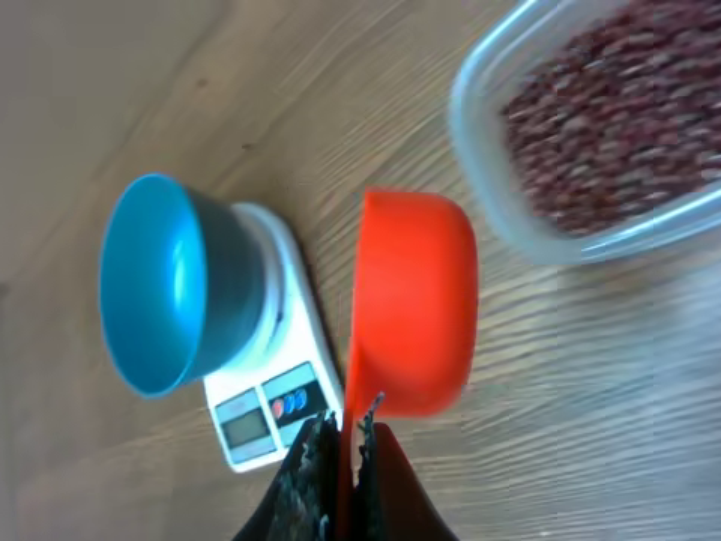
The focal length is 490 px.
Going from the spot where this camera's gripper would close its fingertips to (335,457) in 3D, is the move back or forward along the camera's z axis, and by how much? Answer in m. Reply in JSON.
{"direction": "back", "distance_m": 0.017}

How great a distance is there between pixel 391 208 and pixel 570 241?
11.8cm

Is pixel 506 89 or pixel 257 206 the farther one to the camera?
pixel 257 206

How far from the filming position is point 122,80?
1.783ft

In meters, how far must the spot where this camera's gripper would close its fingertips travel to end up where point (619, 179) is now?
0.178

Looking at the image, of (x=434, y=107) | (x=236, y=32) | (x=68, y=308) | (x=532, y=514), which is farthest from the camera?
(x=68, y=308)

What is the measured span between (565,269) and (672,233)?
90mm

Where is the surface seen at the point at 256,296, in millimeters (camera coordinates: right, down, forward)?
(-77, 19, 362)

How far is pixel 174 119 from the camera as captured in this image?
0.548m

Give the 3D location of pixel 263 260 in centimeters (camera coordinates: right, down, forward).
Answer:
(-7.4, -0.8, 37.5)

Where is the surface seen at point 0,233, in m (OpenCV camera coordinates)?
(-0.563, -0.058, 0.757)

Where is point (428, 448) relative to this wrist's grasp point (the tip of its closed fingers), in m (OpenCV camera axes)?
(0.045, 0.083, 0.228)

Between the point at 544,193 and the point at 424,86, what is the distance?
5.53 inches

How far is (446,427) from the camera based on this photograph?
1.031 feet

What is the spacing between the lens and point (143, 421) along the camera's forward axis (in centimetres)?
57.4

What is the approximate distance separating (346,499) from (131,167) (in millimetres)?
636

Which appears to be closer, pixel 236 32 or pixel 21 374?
pixel 236 32

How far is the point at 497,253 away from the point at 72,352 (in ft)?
2.223

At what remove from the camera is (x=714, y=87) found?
0.194 metres

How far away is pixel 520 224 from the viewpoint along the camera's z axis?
21.7 cm

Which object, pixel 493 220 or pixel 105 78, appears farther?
pixel 105 78

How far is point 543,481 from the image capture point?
274 millimetres

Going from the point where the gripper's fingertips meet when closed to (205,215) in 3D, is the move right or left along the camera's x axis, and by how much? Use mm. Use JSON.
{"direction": "left", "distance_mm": 105}

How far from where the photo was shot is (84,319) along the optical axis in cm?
69.6

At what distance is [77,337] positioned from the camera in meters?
0.710

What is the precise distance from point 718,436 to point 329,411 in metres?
0.233

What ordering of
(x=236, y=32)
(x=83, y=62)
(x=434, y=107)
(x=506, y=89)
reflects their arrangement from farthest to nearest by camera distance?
(x=83, y=62) > (x=236, y=32) > (x=434, y=107) > (x=506, y=89)
